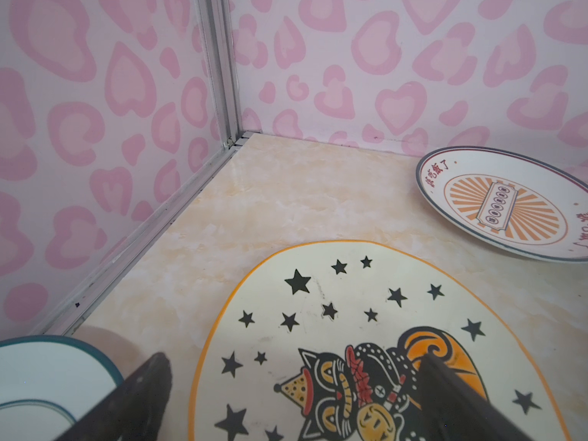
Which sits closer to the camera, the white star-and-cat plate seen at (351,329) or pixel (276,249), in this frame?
the white star-and-cat plate seen at (351,329)
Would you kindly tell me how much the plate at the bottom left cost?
I'm afraid I can't tell its price from the photo.
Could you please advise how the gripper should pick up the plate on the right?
Gently, by its rim.
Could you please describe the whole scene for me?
Three round plates rest on a beige, marble-patterned surface: one with a cartoon cat and black stars, one with an orange sunburst, and one with teal rings that is partly out of view. Behind them are walls covered in pink hearts and other pink shapes, meeting at a metal-framed corner. Dark, blurry gripper fingers appear at the bottom of the photo.
